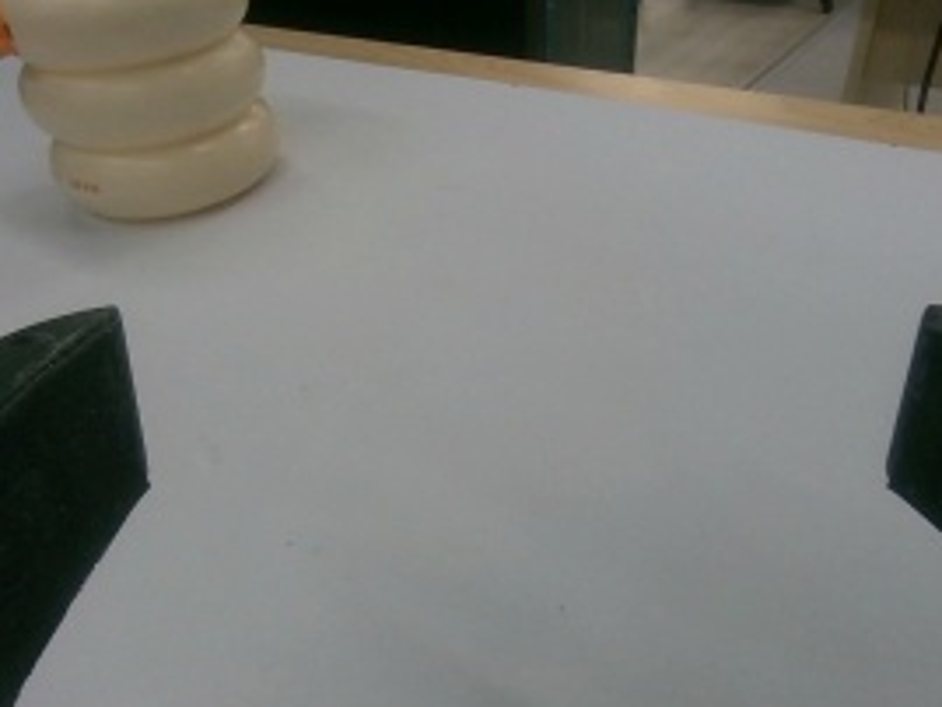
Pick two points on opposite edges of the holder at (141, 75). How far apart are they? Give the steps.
Real size ≈ 9.7 cm
Edge pixels: (24, 103), (260, 53)
Size in the image = √((260 − 24)² + (103 − 53)²) = 241 px
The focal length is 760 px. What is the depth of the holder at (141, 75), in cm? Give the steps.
Depth = focal length × real size / size in the image = 760 × 9.7 / 241 = 30.6 cm
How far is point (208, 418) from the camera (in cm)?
22.6
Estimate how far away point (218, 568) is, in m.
0.183
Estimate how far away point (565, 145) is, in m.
0.366
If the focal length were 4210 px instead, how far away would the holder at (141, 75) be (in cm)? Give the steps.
Depth = focal length × real size / size in the image = 4210 × 9.7 / 241 = 169.4 cm
